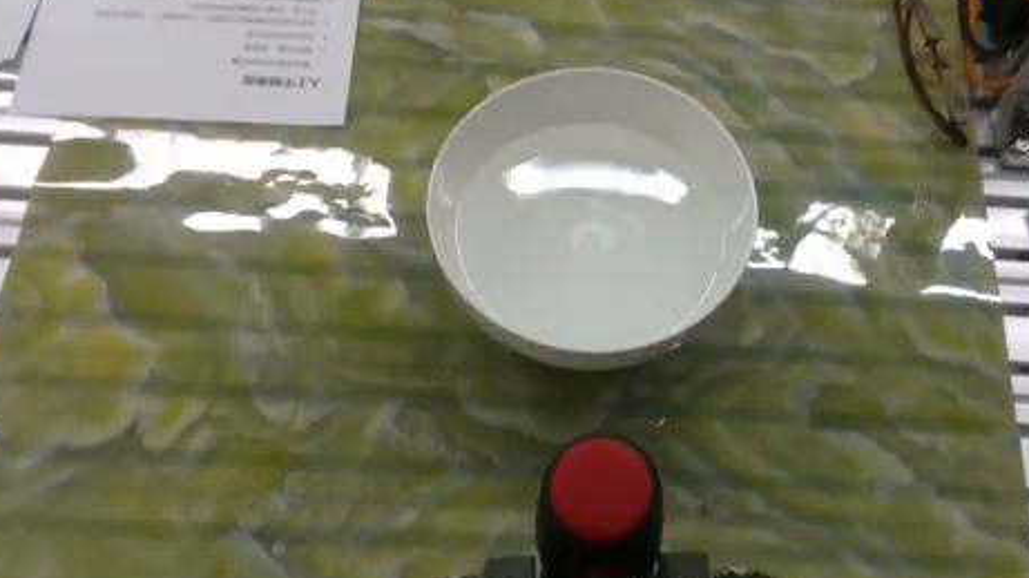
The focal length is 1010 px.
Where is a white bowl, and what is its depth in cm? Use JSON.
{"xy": [592, 201], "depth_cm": 62.3}
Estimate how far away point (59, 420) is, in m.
0.560
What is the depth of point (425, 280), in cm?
61.6
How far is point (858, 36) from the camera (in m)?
0.728
